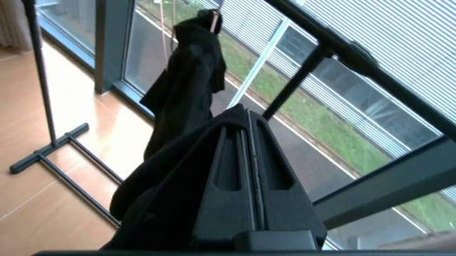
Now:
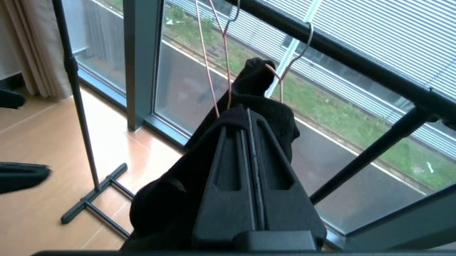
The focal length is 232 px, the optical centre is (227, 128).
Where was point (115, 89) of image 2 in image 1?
[84, 50]
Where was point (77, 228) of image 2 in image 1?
[27, 179]
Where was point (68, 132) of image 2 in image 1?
[28, 86]
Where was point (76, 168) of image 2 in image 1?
[33, 122]
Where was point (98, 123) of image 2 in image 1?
[63, 81]
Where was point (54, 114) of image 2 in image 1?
[14, 65]
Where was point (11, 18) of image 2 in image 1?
out of view
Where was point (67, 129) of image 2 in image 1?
[27, 82]
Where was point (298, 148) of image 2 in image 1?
hidden
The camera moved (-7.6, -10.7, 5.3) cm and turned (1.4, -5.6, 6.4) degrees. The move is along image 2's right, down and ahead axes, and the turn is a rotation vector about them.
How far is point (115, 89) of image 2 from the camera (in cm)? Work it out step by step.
In image 1: (84, 50)
Lens distortion: small
Corrected for the turn = (84, 50) rotated by (-1.4, 5.6, -6.4) degrees = (108, 74)
Parallax in y = 74 - 89 = -15 px
Pixels from centre = 74 - 128 = -54 px
Depth = (focal length · move down - pixels from centre · move ahead) / parallax = (232 · (-10.7) - (-54) · 5.3) / (-15) = (-2482.4 - (-286.2)) / (-15) = -2196.2 / (-15) = 146.4 cm
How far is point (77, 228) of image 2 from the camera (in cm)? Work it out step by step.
In image 1: (27, 179)
Lens distortion: too large to triangulate
Estimated depth ≈ 106.1 cm
